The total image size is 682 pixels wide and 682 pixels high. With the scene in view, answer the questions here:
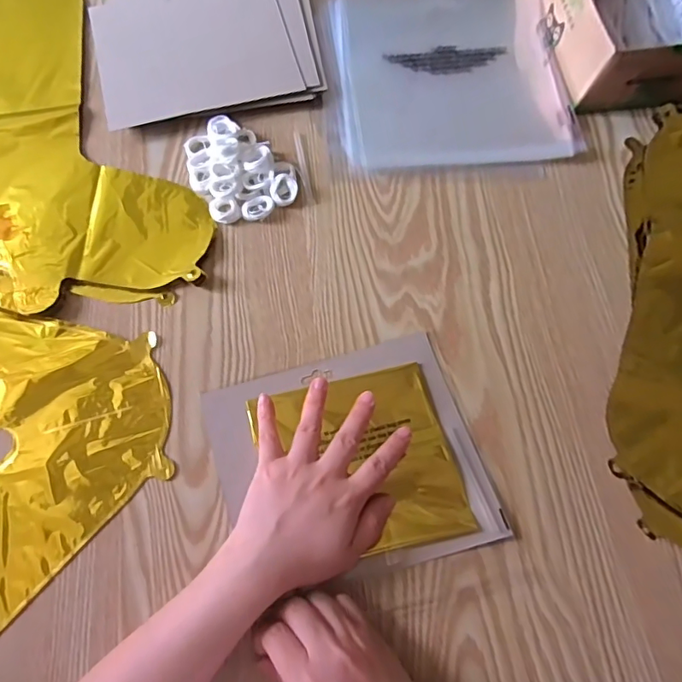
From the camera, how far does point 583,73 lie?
0.527 metres

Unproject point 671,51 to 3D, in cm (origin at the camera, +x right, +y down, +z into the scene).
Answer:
(27.4, -24.6, 49.9)

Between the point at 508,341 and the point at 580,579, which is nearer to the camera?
the point at 580,579

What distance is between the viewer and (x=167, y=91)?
1.644 feet

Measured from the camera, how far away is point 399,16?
1.873 ft

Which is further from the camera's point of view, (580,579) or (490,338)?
(490,338)

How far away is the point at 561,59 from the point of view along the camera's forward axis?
0.554m

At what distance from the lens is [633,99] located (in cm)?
54.5

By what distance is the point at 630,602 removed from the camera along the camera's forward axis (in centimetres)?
40.2

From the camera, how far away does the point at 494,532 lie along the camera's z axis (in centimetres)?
40.2

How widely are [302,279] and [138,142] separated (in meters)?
0.219

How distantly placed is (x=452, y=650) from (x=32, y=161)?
0.543m

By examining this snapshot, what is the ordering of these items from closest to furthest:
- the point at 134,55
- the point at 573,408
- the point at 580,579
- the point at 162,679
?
the point at 162,679, the point at 580,579, the point at 573,408, the point at 134,55

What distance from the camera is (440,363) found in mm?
446

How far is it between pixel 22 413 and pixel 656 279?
1.782 ft

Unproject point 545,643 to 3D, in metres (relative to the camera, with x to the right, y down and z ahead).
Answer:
(0.135, 0.207, 0.386)

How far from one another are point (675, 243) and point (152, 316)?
45.6 centimetres

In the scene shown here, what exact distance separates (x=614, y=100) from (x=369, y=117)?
22.6 cm

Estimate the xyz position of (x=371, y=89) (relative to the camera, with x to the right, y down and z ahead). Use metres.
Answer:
(0.025, -0.250, 0.534)

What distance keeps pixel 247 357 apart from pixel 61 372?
15.4 cm

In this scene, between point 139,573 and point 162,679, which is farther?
point 139,573

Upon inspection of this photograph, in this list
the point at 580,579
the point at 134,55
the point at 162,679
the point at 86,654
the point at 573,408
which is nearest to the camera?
the point at 162,679

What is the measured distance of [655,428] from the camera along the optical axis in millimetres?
452
